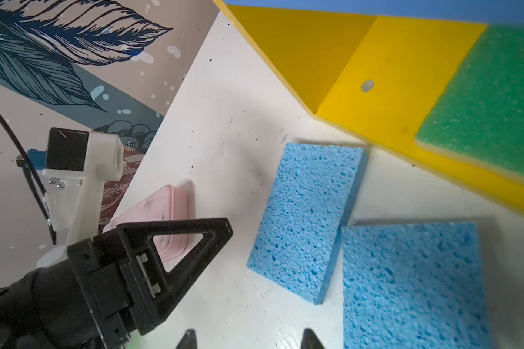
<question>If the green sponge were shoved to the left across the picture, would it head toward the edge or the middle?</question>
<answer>the middle</answer>
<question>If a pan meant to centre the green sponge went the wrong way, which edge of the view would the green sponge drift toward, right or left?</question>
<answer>right</answer>
